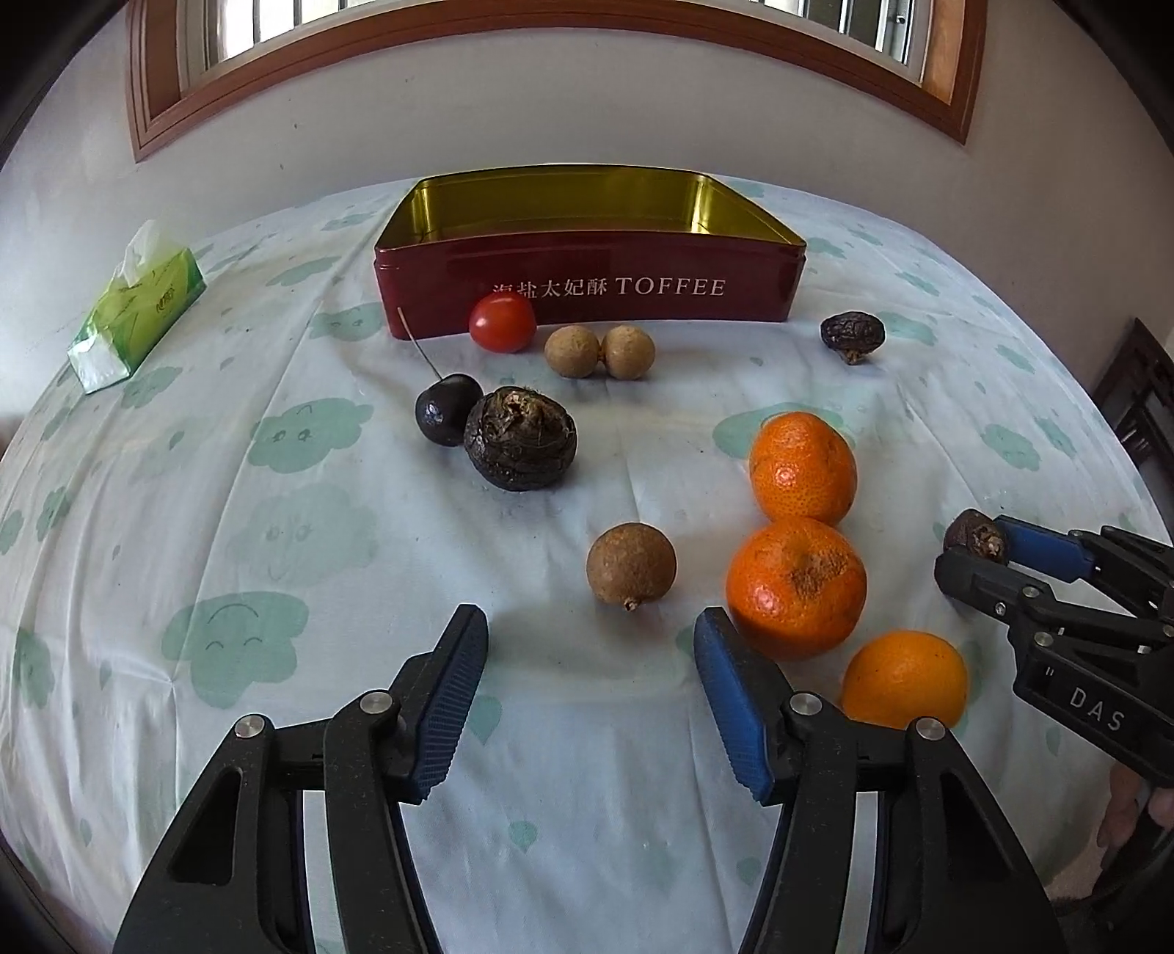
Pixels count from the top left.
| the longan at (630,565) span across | 1.0 inches |
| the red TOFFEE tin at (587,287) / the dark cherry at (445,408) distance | 4.0 inches |
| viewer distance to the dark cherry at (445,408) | 6.1 inches |
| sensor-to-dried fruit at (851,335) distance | 8.1 inches |
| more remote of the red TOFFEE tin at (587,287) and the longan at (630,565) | the red TOFFEE tin |
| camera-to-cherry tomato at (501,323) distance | 7.4 inches |
